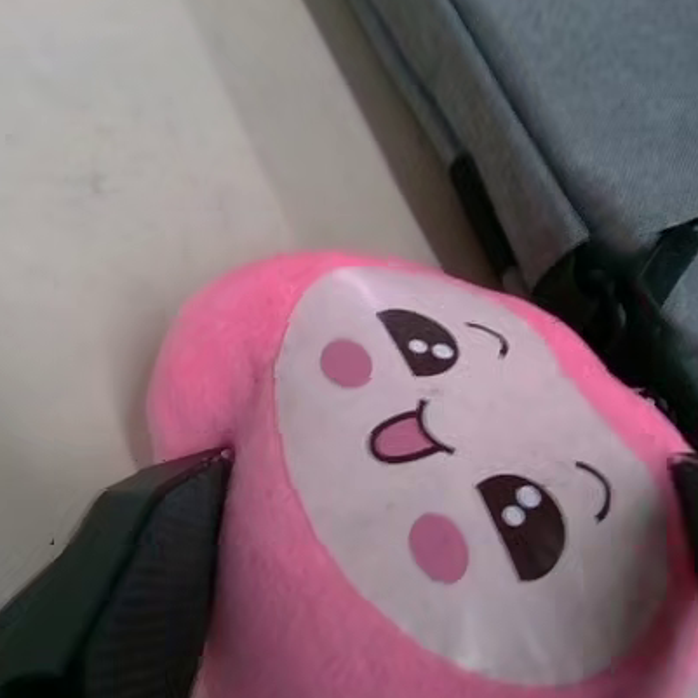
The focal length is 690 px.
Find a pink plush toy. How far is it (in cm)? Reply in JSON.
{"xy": [441, 561], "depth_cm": 8.6}
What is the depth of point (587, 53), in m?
0.145
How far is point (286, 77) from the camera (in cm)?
16.0
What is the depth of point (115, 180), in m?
0.132
